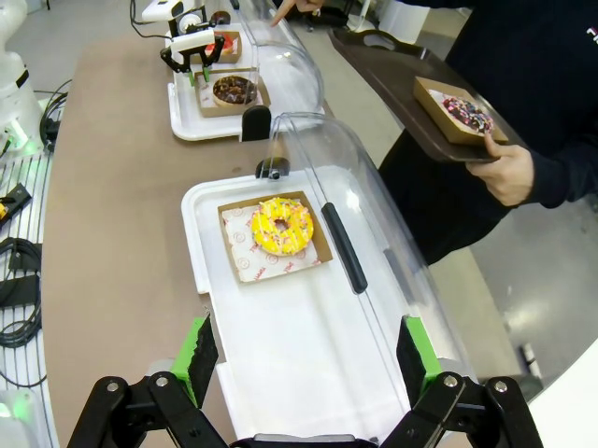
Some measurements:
Does the yellow donut at (x=283, y=212) measure less than 19 cm from side to side? Yes or no? -> Yes.
Find the depth of the yellow donut at (x=283, y=212). (Unit: centimeters) Leave out the unit. -> 51.0
